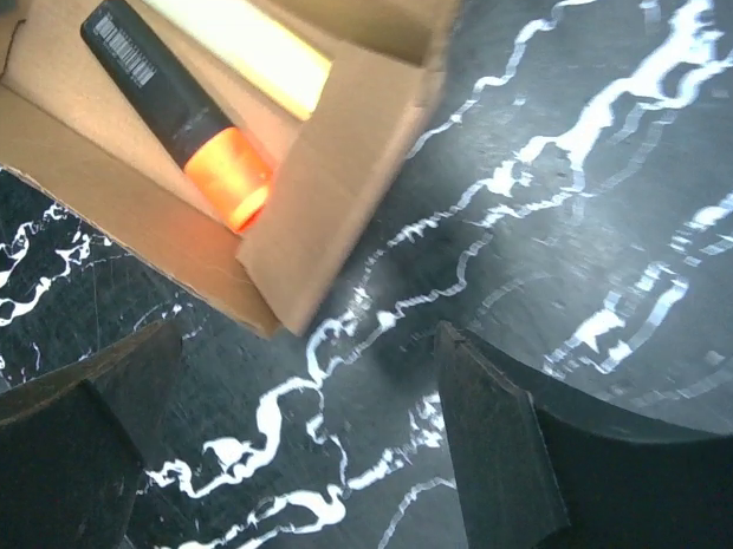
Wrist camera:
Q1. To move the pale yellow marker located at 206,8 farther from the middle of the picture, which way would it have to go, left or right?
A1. left

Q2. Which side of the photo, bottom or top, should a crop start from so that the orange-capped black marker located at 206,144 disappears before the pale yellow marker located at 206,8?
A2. bottom

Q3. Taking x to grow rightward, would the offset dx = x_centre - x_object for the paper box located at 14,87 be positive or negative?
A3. positive

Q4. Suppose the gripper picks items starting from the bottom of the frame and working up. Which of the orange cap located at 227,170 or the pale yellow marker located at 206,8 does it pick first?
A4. the orange cap

